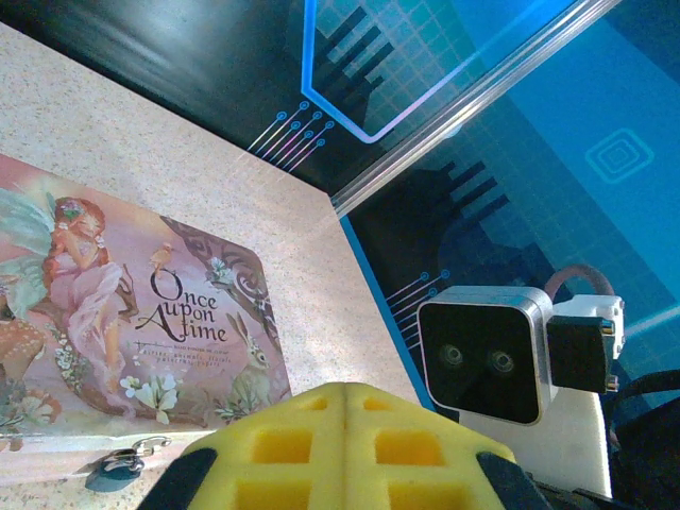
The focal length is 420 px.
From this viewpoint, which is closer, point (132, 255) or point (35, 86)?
point (132, 255)

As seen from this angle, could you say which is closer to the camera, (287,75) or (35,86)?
(35,86)

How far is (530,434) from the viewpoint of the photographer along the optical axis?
14.7 cm

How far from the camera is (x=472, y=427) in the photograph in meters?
0.159

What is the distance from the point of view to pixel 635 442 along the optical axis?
0.175 metres

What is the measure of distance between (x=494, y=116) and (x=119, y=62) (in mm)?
655

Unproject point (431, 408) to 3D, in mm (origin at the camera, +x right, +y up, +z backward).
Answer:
(167, -280, -748)

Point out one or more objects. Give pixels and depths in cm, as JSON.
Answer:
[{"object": "tiny padlock", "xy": [120, 468], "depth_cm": 25.2}]

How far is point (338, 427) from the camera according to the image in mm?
70

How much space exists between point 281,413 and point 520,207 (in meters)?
0.761

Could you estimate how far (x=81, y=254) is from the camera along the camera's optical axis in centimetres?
26.4

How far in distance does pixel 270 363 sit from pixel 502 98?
0.718 metres

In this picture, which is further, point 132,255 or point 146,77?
point 146,77

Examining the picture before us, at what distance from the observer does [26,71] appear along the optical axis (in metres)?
0.434

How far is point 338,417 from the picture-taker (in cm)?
7.4

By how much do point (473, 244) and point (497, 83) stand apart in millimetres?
316

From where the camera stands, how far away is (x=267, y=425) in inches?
2.78

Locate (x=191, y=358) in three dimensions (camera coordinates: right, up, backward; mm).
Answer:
(-103, -73, -287)
